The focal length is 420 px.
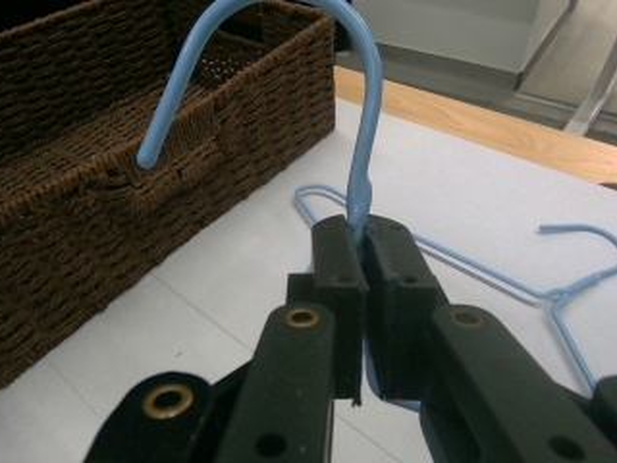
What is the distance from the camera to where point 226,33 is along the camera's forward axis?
1.574 feet

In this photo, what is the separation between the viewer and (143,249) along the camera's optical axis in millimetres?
330

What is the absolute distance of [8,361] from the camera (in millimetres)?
279

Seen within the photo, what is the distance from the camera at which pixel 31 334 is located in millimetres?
284

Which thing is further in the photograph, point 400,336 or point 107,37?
point 107,37

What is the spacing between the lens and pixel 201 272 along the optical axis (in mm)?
338

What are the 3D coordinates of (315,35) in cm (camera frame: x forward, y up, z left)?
(35.5, 16.6, -0.6)

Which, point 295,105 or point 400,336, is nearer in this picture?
point 400,336

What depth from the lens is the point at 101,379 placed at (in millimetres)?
284

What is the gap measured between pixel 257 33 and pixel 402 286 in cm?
47.6

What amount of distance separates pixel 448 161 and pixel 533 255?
126 mm

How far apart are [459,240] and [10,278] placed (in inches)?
12.38

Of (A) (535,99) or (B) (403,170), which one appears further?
(A) (535,99)

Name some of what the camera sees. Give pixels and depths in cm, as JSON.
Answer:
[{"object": "basket", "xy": [54, 193], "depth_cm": 24.7}]

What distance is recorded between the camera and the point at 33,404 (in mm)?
276

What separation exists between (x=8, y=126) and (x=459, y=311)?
515mm

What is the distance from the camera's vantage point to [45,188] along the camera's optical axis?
0.798 feet

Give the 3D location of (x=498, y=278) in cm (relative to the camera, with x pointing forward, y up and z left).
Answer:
(30.7, -3.5, -14.1)
